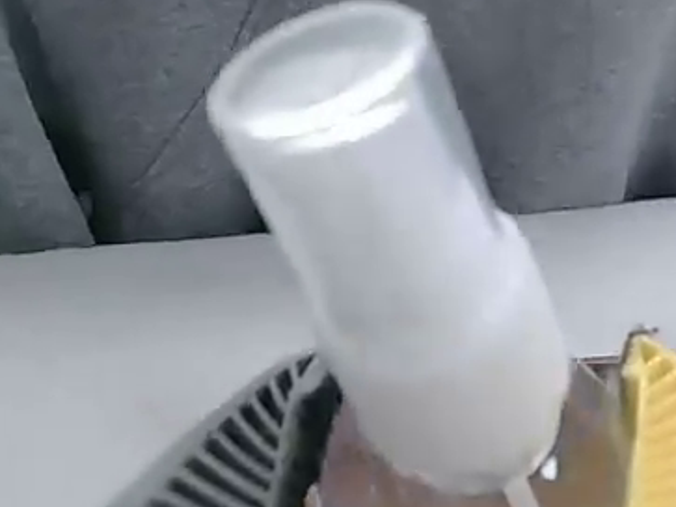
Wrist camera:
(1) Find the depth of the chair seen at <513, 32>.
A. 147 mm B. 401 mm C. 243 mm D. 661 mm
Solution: B
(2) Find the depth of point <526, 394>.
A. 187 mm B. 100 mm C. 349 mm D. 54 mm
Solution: B
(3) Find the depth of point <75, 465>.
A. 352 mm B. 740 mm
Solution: A
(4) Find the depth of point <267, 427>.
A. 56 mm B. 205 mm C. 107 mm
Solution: C
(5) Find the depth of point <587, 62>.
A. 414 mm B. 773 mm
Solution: A
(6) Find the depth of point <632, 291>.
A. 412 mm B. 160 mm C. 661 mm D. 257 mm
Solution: A
